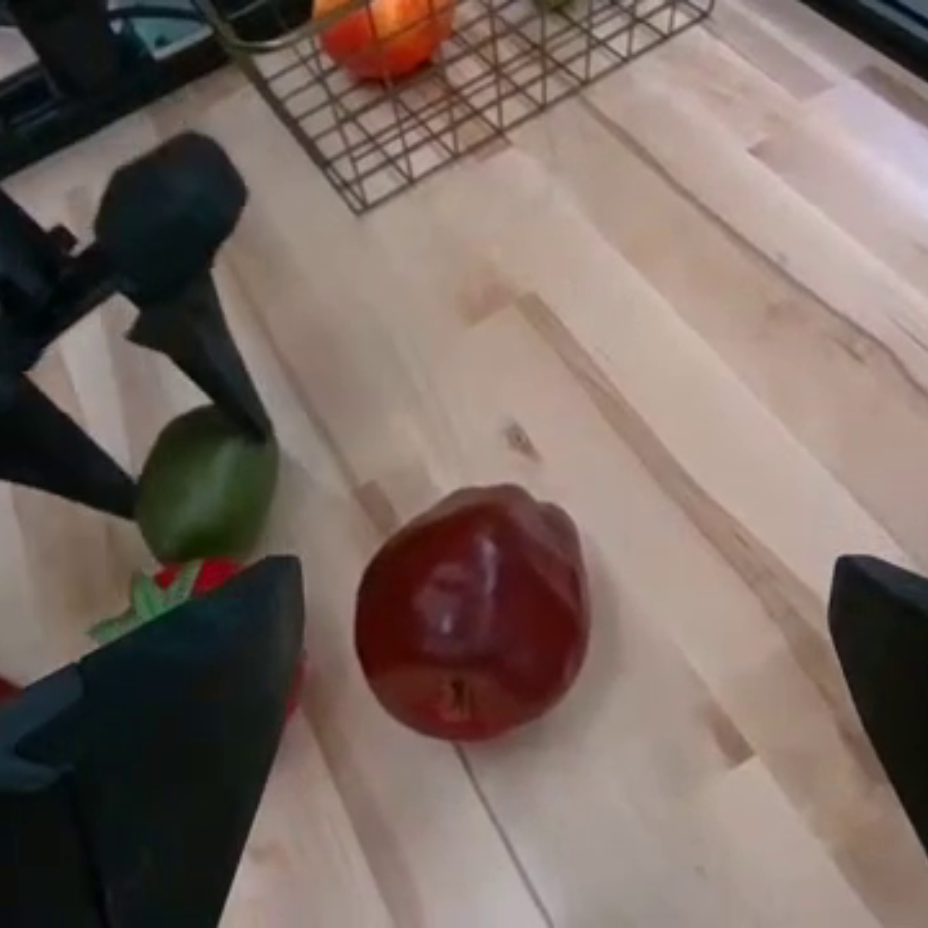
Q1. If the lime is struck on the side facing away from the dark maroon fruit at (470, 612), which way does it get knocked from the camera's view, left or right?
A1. Right.

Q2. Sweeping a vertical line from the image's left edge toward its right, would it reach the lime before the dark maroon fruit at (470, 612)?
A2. Yes.

